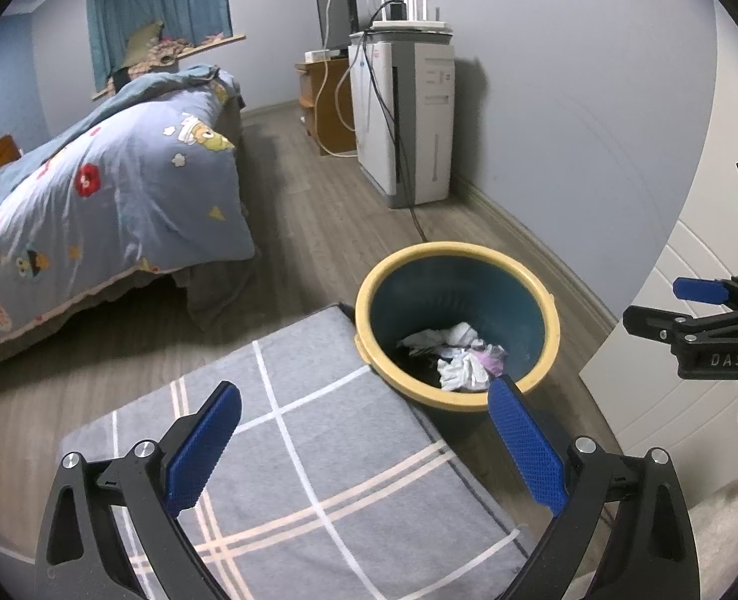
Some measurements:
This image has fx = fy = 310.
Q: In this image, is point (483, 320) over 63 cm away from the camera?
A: nope
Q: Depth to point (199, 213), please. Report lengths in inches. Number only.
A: 21.0
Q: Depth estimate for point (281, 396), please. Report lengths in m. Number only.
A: 0.332
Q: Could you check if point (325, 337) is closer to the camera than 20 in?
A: yep
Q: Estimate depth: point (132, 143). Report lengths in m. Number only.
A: 0.427
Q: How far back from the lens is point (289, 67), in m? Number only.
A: 2.252
